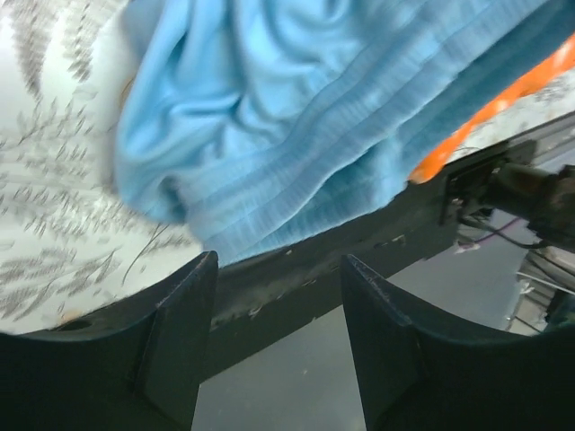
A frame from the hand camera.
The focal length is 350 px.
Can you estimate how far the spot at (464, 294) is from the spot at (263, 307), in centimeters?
About 42.1 centimeters.

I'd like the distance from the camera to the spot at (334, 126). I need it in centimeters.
About 17.6 centimeters.

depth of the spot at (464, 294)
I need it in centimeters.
About 58.2 centimeters.

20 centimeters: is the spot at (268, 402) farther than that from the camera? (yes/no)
Yes.

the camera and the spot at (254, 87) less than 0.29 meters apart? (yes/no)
Yes.

